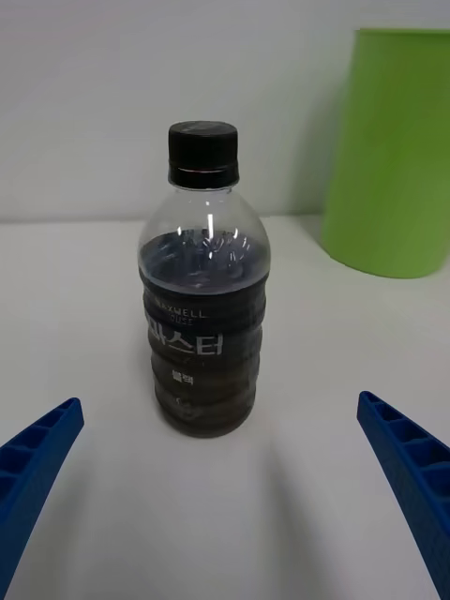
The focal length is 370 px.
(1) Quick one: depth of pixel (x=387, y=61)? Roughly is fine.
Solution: 31 cm.
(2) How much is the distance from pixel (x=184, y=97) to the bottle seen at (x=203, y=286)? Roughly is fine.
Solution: 36 cm.
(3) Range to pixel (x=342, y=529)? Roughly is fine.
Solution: 19 cm.
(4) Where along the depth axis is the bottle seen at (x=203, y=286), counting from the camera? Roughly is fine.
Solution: 17 cm.
